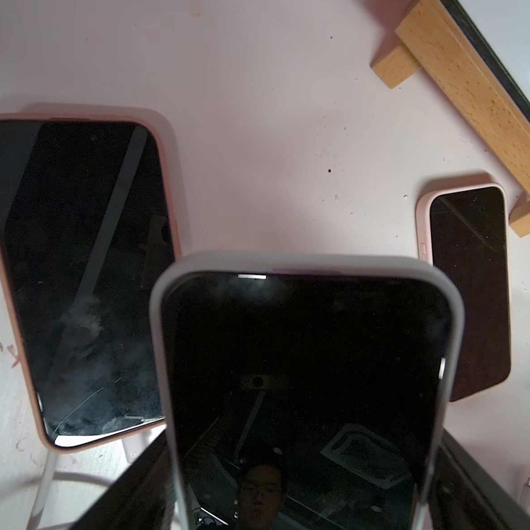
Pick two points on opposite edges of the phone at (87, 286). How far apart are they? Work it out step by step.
Real size ≈ 15.0 cm
Edges: (65, 117), (108, 440)
Size in the image = √((108 - 65)² + (440 - 117)²) = 326 px
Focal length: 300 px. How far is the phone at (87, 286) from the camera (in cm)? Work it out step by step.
Depth = focal length · real size / size in the image = 300 · 15.0 / 326 = 13.8 cm
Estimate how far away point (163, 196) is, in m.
0.157
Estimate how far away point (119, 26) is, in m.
0.154
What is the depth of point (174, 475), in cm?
7.9
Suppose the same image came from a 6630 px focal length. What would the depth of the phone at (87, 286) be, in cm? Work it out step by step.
Depth = focal length · real size / size in the image = 6630 · 15.0 / 326 = 305.1 cm
